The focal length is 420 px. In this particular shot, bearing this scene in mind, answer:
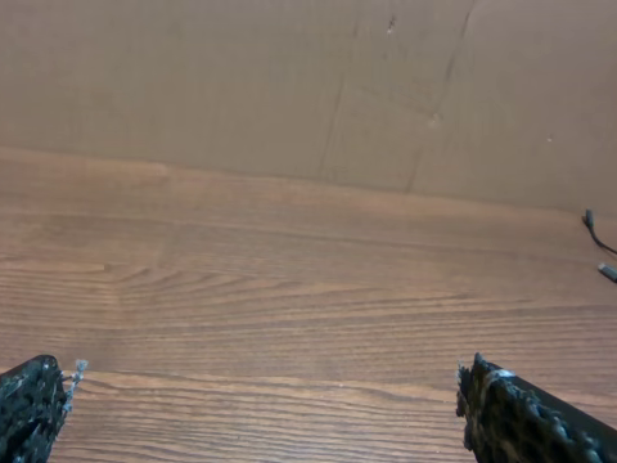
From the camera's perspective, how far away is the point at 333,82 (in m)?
0.58

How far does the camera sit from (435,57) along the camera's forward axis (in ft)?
1.92

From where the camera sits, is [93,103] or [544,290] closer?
[544,290]

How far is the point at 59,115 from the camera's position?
53.8 centimetres

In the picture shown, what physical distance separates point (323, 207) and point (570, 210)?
45.8 cm

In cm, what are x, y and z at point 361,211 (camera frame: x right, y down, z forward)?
(7.1, -2.7, 57.9)

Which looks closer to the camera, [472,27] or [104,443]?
[104,443]

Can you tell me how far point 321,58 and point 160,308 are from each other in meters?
0.39

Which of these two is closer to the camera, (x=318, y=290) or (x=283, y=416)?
(x=283, y=416)

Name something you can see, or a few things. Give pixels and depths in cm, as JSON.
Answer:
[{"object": "cardboard wall", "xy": [242, 77], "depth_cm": 55.5}]

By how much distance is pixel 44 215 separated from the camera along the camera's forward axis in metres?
0.42

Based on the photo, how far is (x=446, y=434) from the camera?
0.975ft

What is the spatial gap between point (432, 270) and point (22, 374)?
17.78 inches

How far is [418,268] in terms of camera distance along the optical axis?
0.48 meters

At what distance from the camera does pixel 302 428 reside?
27.4 centimetres

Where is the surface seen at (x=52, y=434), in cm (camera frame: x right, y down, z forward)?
(-5.6, 4.5, 8.6)

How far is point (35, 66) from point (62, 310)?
37.0 cm

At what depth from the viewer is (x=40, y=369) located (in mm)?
81
